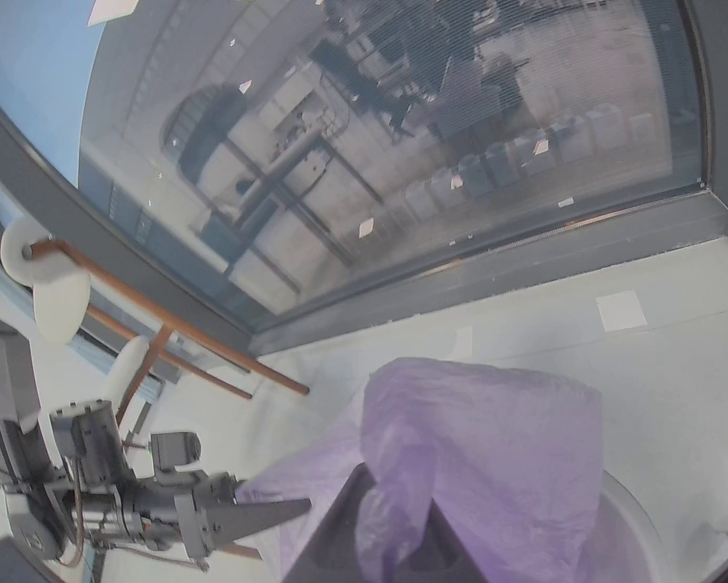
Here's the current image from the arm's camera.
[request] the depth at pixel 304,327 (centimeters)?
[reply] 83.4
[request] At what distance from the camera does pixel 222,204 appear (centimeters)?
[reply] 63.9
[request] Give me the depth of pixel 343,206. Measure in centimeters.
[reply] 58.1
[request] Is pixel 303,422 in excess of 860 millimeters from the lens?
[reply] No
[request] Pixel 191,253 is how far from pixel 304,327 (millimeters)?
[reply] 457
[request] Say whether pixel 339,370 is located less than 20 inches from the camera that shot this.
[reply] No
